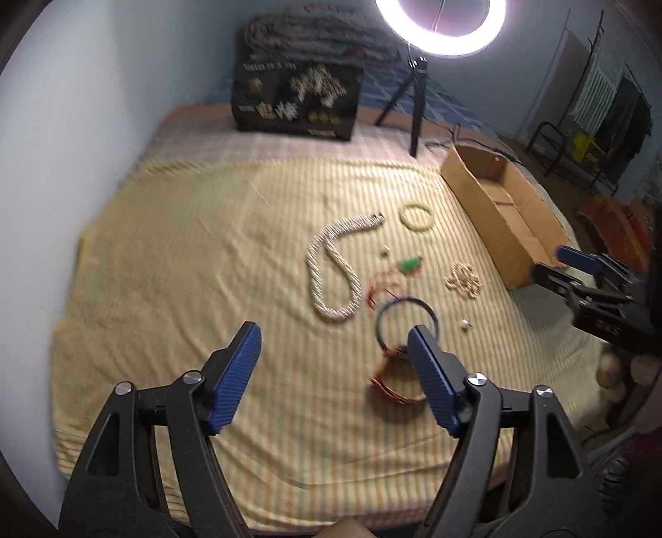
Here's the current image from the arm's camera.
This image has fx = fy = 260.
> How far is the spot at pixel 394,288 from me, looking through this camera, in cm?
The spot at pixel 394,288 sits about 27.8 centimetres away.
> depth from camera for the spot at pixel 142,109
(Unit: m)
Approximately 0.334 metres.
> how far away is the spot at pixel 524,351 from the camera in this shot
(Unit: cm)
It's roughly 24.3 centimetres from the lens.
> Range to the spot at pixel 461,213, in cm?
Estimated at 36.7 centimetres.
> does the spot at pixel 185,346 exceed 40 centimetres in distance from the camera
Nope.
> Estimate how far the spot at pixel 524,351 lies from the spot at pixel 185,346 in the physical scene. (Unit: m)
Close to 0.393 metres.
